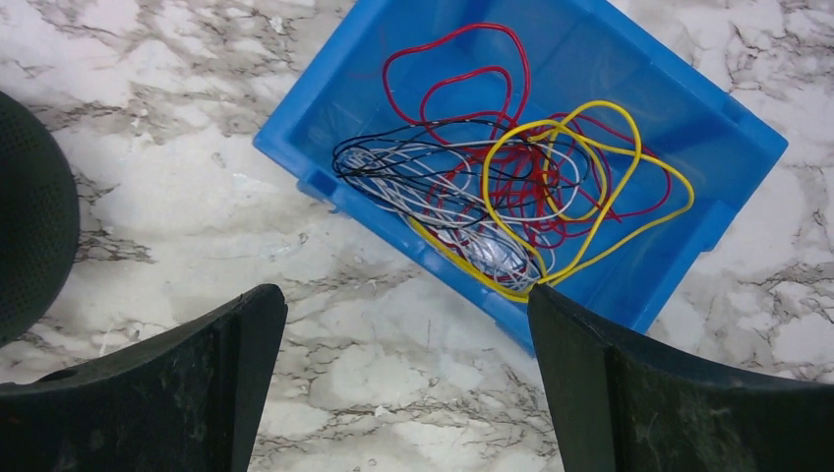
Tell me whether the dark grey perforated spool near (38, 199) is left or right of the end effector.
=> Left
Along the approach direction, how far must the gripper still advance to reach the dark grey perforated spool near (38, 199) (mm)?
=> Around 122 mm
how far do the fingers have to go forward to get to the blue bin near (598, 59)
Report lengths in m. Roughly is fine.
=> Around 0.13 m
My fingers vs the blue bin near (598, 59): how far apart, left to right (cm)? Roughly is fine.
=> Right: 10 cm
